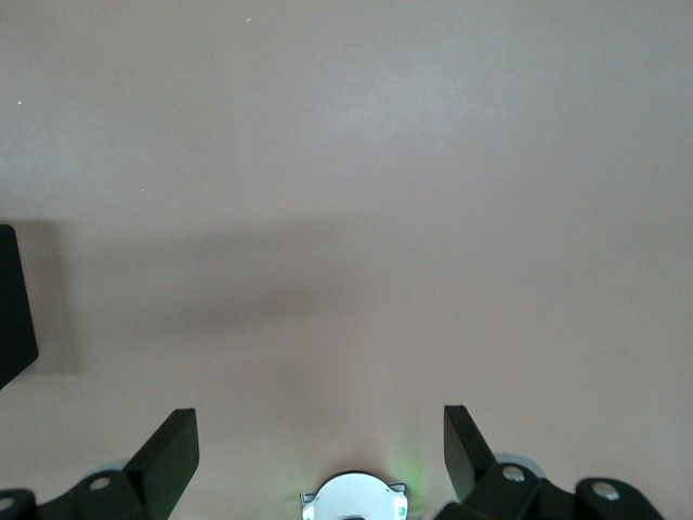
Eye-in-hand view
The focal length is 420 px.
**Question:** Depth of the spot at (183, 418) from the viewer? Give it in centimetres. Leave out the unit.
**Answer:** 14.4

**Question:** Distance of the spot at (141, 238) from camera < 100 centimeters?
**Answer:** Yep

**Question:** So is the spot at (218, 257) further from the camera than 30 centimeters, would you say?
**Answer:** Yep

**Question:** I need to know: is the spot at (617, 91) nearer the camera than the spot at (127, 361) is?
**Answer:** Yep

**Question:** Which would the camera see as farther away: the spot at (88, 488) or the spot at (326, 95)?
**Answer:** spot at (326, 95)

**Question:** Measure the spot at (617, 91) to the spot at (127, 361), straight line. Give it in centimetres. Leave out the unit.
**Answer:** 84.6

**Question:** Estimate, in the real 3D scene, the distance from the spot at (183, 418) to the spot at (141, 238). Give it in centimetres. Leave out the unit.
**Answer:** 55.4

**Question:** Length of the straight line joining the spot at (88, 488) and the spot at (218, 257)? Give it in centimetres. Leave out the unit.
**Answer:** 55.6

